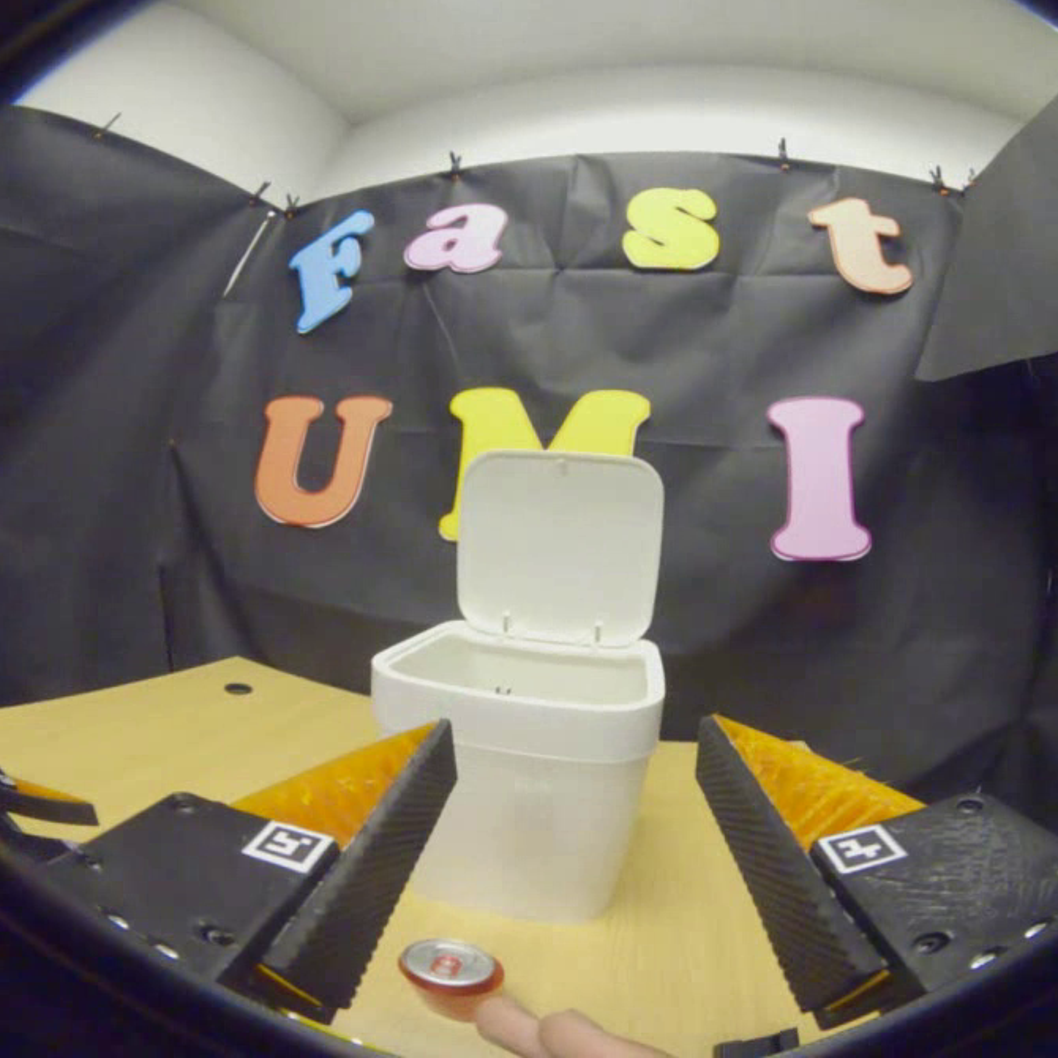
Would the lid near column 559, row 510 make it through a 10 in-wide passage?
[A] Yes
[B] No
[A] Yes

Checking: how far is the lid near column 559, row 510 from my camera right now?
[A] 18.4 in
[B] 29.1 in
[A] 18.4 in

